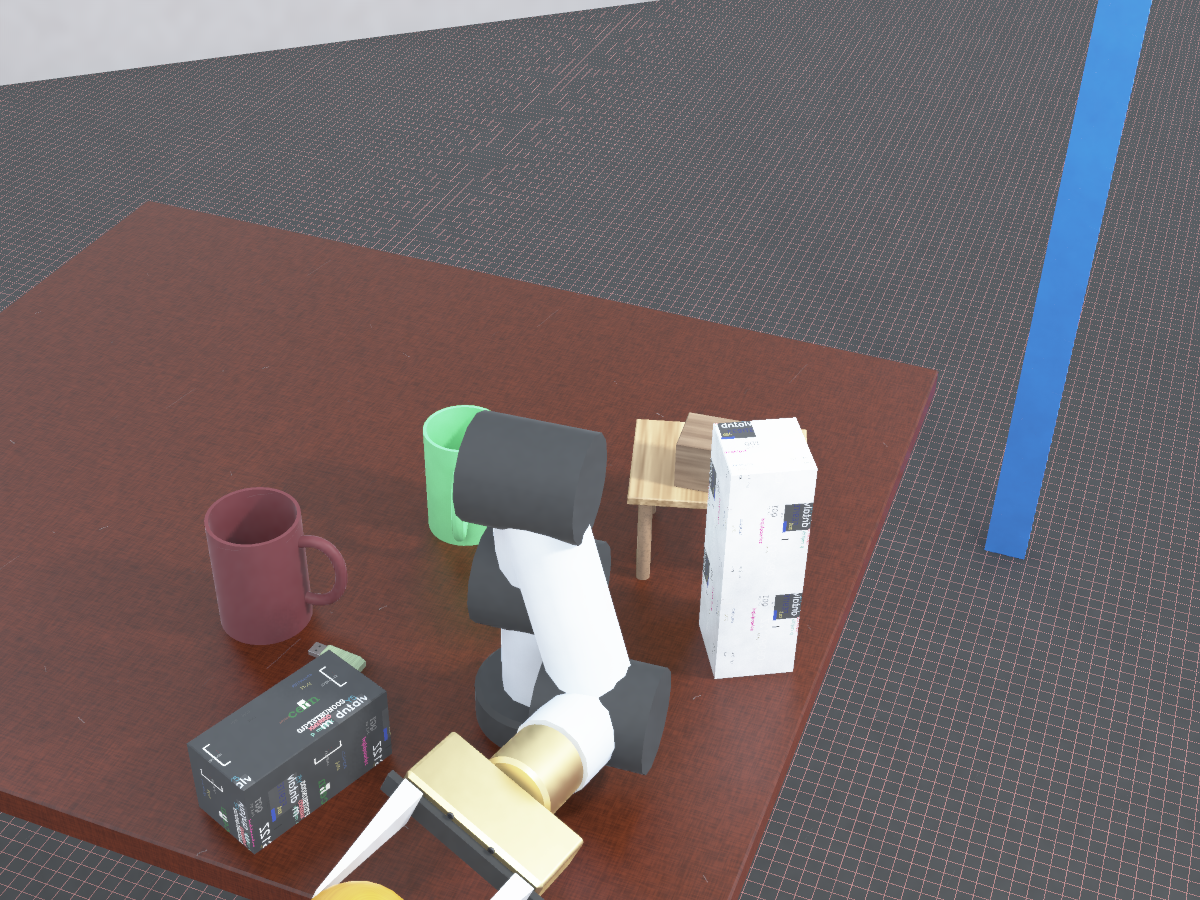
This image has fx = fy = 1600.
Input: Say how far the box located at [755, 545] is from the mug located at [265, 571]. No need to be exact.
Output: I'd say 0.4 m.
Input: Say how far pixel [550, 672] is from pixel [863, 363]. No need to be exact.
Output: I'd say 0.7 m.
Input: Say how far pixel [554, 785] is from pixel [321, 741]. No need to be exact.
Output: I'd say 0.2 m.
Input: Say how far pixel [705, 626] is from pixel [155, 521]. No need to be exact.
Output: I'd say 0.5 m.
Input: how much behind the mug located at [265, 571] is pixel [287, 374]
No need to be exact.
Output: It's 0.4 m farther away.
